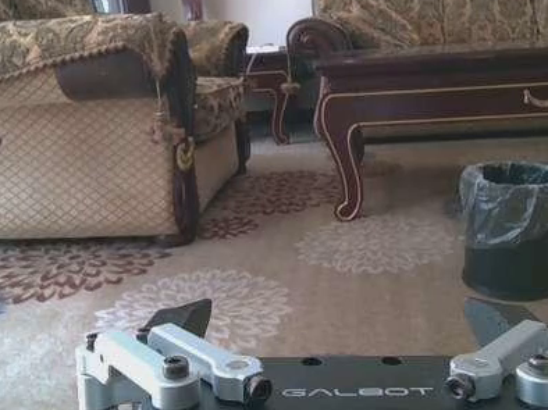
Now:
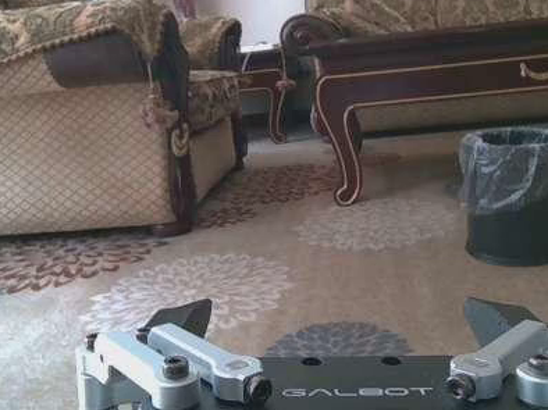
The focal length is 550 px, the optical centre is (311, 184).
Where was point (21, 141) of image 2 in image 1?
[28, 148]
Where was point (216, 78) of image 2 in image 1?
[222, 88]
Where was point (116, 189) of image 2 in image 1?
[120, 200]
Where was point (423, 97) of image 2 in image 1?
[426, 120]
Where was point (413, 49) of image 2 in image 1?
[419, 71]
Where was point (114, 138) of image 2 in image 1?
[121, 150]
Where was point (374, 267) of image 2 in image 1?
[372, 293]
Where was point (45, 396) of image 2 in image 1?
out of view
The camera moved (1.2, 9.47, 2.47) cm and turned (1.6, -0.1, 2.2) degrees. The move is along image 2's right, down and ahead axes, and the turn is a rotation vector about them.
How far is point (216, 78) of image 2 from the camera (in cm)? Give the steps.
Match in image 1: (222, 88)
Lens distortion: small
Without the rotation = (222, 88) rotated by (-1.6, 0.1, -2.2) degrees = (220, 107)
Parallax in y = 107 − 78 = 29 px
Pixels from centre = 107 − 184 = -77 px
Depth = (focal length × move down − pixels from centre × move ahead) ÷ parallax = (550 × 9.47 − (-77) × 2.47) ÷ 29 = (5208.5 − (-190.19)) ÷ 29 = 5398.69 ÷ 29 = 186.2 cm
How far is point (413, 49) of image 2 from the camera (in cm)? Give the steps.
Match in image 1: (419, 71)
Lens distortion: small
Without the rotation = (419, 71) rotated by (-1.6, 0.1, -2.2) degrees = (415, 83)
Parallax in y = 83 − 49 = 34 px
Pixels from centre = 83 − 184 = -101 px
Depth = (focal length × move down − pixels from centre × move ahead) ÷ parallax = (550 × 9.47 − (-101) × 2.47) ÷ 34 = (5208.5 − (-249.47)) ÷ 34 = 5457.97 ÷ 34 = 160.5 cm
